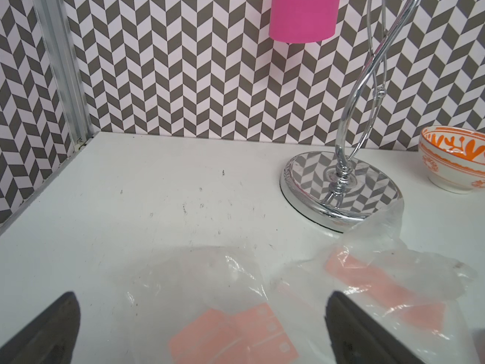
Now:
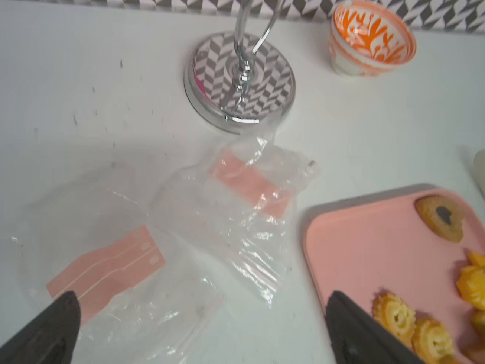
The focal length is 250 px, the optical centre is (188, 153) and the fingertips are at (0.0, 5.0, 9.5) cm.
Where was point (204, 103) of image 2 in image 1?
[306, 201]
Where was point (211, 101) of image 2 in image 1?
[313, 199]
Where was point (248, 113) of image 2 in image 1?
[349, 212]
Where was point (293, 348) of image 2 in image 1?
out of view
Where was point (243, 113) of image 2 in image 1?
[344, 211]
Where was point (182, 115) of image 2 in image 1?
[282, 213]
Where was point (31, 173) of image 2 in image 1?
[142, 248]
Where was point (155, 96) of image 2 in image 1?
[253, 197]
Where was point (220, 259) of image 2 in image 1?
out of view
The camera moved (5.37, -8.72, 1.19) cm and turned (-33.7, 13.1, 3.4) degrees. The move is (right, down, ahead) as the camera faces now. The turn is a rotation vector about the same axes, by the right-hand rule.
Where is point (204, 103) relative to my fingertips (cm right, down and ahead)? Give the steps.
Same point in image 1: (306, 201)
Lens distortion: small, but non-square pixels can throw off triangulation
Depth ≈ 32.3 cm
Right of the camera ≈ 2.2 cm
Down from the camera ≈ -6.2 cm
From the fingertips = (right, down, depth) - fingertips = (2.2, -6.2, 32.3) - (0.0, 5.0, 9.5) = (2.2, -11.2, 22.8) cm
Between the fingers? no
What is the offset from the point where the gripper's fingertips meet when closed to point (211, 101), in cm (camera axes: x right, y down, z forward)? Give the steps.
Same point in image 1: (313, 199)
Lens distortion: small, but non-square pixels can throw off triangulation
Depth ≈ 32.2 cm
Right of the camera ≈ 3.1 cm
Down from the camera ≈ -6.4 cm
From the fingertips = (right, down, depth) - fingertips = (3.1, -6.4, 32.2) - (0.0, 5.0, 9.5) = (3.1, -11.4, 22.7) cm
Between the fingers? no
